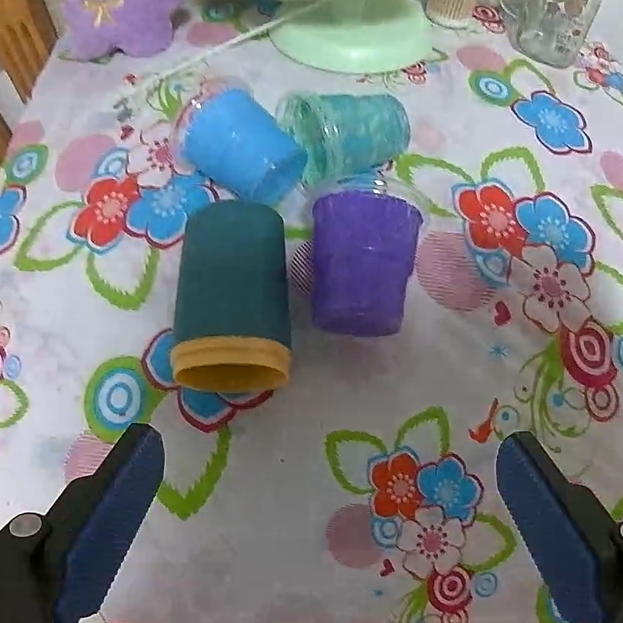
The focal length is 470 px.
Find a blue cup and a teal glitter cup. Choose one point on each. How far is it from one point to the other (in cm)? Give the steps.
Blue cup: pixel (239, 151), depth ≈ 29.6 cm
Teal glitter cup: pixel (346, 132), depth ≈ 29.5 cm
Gap in the image plane ≈ 7.2 cm
Depth gap = 29.6 - 29.5 = 0.1 cm
Distance = sqrt(gap in the image plane^2 + depth gap^2) = sqrt(7.2^2 + 0.1^2) = 7.2 cm
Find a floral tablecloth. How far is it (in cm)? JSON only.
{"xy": [292, 533], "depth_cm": 24.4}
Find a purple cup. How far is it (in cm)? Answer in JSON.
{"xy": [361, 261], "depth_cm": 25.5}
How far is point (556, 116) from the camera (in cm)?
40.2
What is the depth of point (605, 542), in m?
0.066
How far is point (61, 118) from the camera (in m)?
0.380
